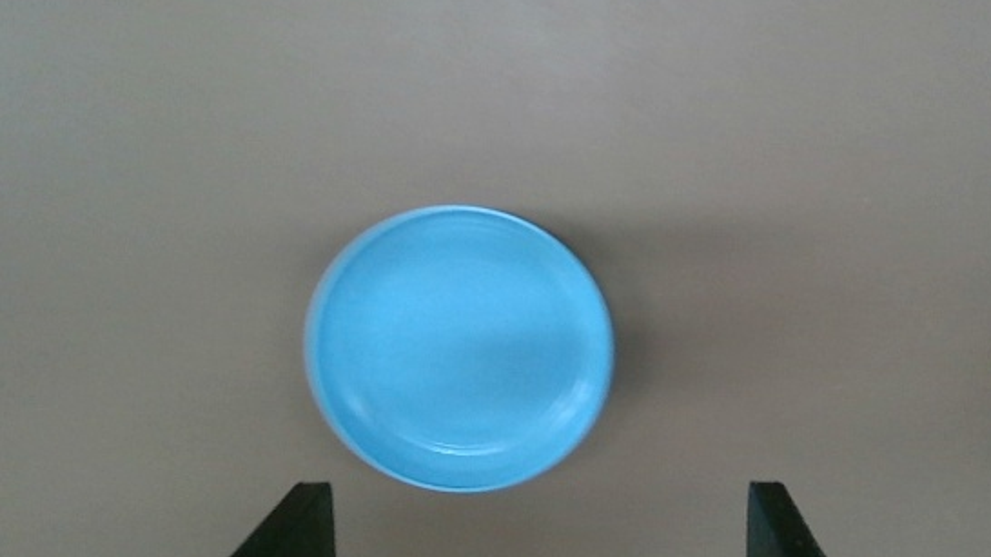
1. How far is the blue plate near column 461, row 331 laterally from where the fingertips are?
Left: 2.9 in.
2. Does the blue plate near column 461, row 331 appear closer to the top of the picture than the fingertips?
Yes.
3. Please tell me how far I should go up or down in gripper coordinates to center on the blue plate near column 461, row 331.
Down: 1.3 in.
